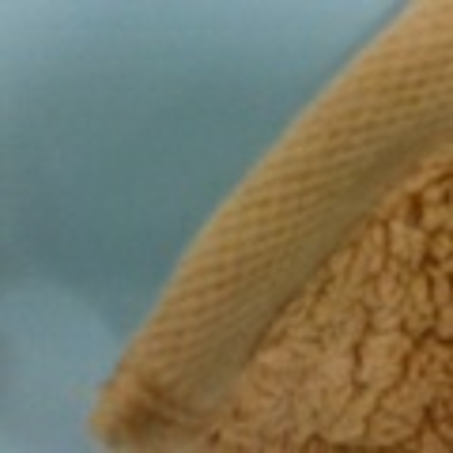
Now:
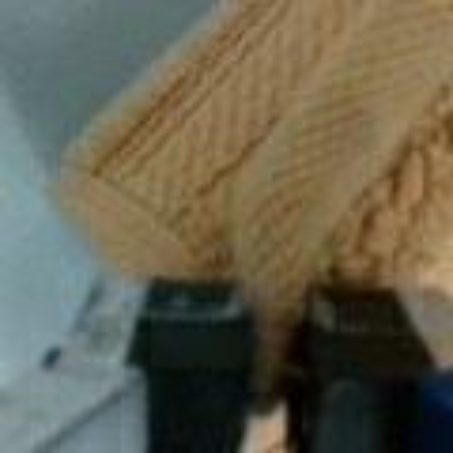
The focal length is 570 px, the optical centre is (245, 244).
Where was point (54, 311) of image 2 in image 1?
out of view
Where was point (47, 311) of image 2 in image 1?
out of view
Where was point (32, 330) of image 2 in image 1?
out of view
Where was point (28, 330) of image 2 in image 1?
out of view
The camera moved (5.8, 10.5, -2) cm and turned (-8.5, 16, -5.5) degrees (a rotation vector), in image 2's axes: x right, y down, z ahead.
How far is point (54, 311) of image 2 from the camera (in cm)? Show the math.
In image 1: out of view, so can't triangulate
Depth ≈ 17.9 cm
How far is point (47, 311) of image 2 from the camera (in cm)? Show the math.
In image 1: out of view, so can't triangulate
Depth ≈ 17.8 cm
